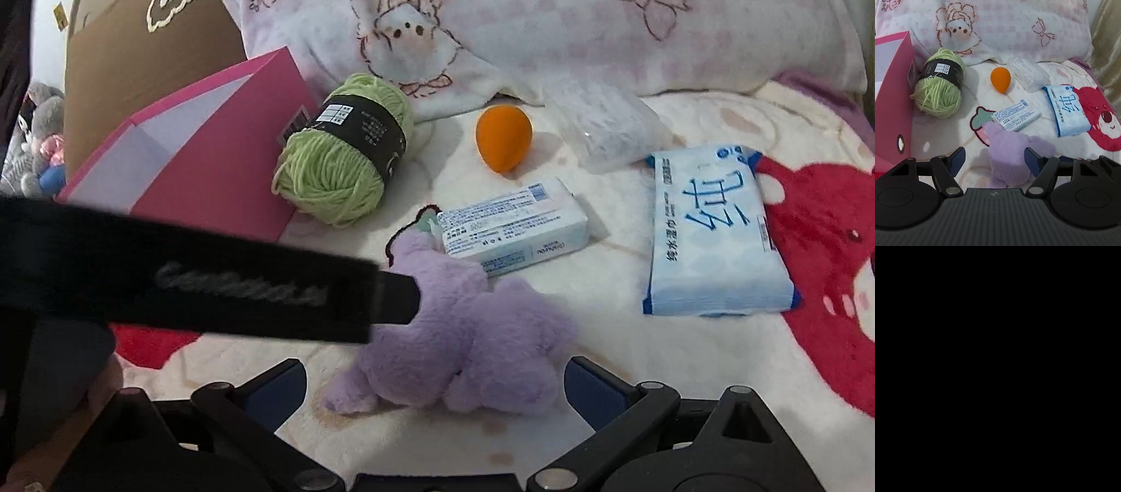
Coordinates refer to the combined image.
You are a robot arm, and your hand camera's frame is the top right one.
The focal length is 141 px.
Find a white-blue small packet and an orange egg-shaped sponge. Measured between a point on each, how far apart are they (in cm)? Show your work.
White-blue small packet: pixel (1016, 117), depth ≈ 22.1 cm
Orange egg-shaped sponge: pixel (1000, 79), depth ≈ 23.4 cm
Difference across the image ≈ 6.9 cm
Depth difference = 23.4 − 22.1 = 1.3 cm
Total distance = √(difference across the image² + depth difference²) = √(6.9² + 1.3²) = 7.0 cm
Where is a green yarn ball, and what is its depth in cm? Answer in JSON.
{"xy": [940, 85], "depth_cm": 16.2}
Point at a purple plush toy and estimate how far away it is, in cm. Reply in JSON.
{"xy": [1008, 157], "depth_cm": 18.3}
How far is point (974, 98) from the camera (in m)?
0.233
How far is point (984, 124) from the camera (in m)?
0.211
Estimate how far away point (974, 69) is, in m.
0.267
